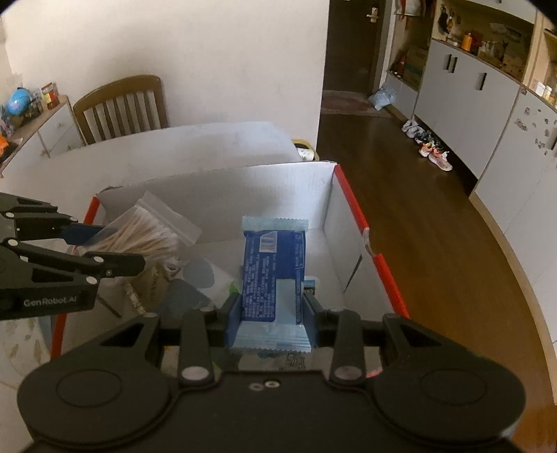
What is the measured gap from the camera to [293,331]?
12.6 cm

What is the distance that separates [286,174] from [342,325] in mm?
203

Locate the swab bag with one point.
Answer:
(146, 233)

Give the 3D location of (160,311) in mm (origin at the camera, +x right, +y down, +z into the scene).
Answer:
(-103, 56, 196)

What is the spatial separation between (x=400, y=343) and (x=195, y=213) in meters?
0.260

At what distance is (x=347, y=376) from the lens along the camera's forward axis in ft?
0.188

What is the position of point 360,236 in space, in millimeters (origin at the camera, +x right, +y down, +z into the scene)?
(68, -7, 219)

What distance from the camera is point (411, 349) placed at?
0.065 meters

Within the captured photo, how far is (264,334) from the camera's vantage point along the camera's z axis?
126mm

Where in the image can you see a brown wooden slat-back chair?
(120,108)

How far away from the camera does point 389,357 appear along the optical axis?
74 millimetres

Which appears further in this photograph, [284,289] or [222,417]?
[284,289]

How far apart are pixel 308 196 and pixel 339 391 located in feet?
0.827

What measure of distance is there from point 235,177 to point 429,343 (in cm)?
23.2

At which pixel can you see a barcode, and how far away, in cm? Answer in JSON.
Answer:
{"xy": [268, 243], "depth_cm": 14.7}

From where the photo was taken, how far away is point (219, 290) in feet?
0.717

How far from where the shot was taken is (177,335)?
3.36 inches

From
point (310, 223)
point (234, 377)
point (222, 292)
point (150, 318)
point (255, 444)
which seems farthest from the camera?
point (310, 223)

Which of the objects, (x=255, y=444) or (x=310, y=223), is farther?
(x=310, y=223)

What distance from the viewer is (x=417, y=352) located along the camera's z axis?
63 mm
